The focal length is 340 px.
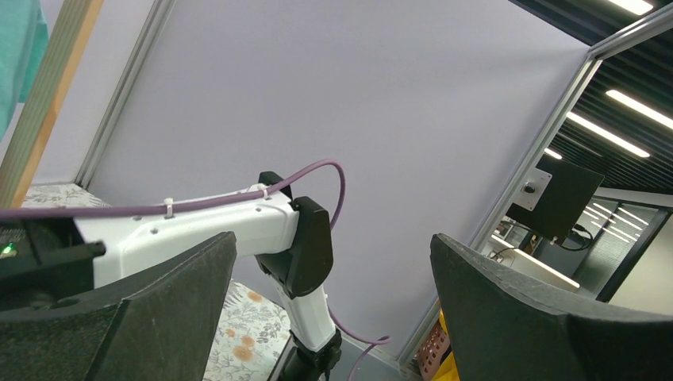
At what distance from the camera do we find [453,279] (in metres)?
0.119

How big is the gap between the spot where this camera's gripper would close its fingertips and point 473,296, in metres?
0.065

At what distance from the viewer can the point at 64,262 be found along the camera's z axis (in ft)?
0.655

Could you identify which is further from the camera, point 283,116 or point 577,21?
point 577,21

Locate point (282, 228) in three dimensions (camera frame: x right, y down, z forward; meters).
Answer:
(-0.055, 0.034, 0.338)

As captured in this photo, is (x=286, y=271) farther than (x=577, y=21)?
No

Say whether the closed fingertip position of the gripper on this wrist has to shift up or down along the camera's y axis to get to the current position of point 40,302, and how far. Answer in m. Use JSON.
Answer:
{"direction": "down", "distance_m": 0.043}

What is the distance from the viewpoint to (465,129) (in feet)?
2.855

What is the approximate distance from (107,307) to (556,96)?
3.327 feet

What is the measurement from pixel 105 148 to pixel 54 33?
0.545 metres

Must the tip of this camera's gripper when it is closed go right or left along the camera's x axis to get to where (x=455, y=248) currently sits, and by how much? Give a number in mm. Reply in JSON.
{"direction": "right", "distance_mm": 43}

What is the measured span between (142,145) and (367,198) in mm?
635

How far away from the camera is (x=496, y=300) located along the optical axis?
0.088 meters

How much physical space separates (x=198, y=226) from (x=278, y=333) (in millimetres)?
567

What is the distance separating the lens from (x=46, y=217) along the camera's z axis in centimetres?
23.0

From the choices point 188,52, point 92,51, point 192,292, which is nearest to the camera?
point 192,292

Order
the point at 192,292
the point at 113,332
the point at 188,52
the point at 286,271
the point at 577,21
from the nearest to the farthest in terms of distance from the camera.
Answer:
the point at 113,332 → the point at 192,292 → the point at 286,271 → the point at 188,52 → the point at 577,21

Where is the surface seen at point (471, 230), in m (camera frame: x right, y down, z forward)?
(0.352, 0.096, 0.899)

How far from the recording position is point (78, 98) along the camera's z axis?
2.693 feet

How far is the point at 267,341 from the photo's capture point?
71.5cm

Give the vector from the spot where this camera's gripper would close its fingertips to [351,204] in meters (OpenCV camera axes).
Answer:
(0.037, 0.009, 0.762)

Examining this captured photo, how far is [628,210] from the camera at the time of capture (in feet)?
13.568

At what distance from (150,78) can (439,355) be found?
3.457 feet

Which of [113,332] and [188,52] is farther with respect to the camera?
[188,52]

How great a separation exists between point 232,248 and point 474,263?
9.7 cm

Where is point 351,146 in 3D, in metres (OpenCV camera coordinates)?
(0.034, -0.124, 0.894)

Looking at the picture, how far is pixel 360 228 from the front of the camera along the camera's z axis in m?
0.917
